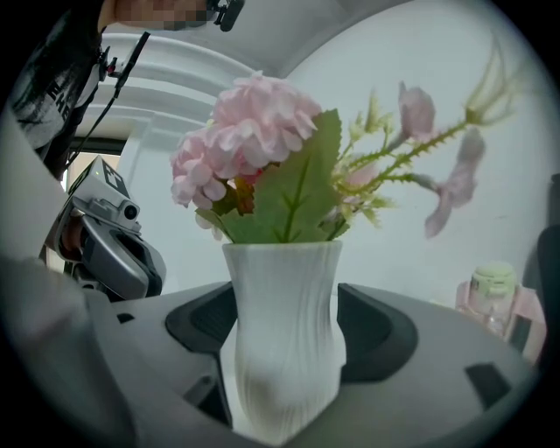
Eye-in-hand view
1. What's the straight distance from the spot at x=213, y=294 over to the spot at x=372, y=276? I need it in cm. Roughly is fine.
~50 cm
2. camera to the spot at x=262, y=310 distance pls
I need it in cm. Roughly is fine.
Depth: 6 cm.
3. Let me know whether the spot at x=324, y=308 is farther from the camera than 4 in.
No
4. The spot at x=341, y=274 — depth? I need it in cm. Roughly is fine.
Its depth is about 48 cm.
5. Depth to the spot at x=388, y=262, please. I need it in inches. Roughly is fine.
14 in from the camera.
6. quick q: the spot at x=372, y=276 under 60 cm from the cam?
Yes
